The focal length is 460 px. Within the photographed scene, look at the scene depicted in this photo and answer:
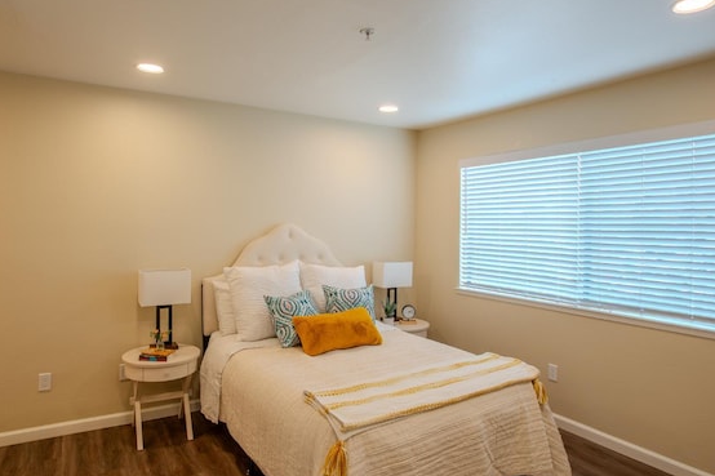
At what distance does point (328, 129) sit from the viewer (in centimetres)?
430

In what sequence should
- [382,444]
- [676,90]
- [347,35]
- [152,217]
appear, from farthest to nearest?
[152,217]
[676,90]
[347,35]
[382,444]

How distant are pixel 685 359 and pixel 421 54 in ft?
8.07

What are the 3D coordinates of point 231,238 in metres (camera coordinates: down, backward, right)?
(0.00, -3.82, -1.06)

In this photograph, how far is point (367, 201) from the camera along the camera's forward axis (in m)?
4.59

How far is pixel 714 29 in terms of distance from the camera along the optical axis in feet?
7.58

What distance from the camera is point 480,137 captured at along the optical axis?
4.22m

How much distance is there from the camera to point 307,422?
2162 mm

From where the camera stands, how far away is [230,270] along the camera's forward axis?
358 centimetres

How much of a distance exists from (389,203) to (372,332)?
1806 mm

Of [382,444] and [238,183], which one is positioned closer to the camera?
[382,444]

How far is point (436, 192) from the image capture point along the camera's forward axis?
15.4ft

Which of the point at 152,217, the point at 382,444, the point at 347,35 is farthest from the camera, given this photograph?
the point at 152,217

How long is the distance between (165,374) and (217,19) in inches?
88.8

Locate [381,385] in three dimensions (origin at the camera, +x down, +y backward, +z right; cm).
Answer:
(78, -248, 13)

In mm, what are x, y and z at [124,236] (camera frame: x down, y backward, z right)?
(-11, -3387, -1744)

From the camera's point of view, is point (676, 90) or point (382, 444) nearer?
point (382, 444)

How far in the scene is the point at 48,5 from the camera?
204 cm

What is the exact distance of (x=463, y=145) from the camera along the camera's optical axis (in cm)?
438

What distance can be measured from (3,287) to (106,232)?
710 millimetres

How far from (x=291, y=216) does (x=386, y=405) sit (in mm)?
2284

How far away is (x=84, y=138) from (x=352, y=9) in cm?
229

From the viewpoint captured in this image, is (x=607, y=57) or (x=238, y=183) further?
(x=238, y=183)
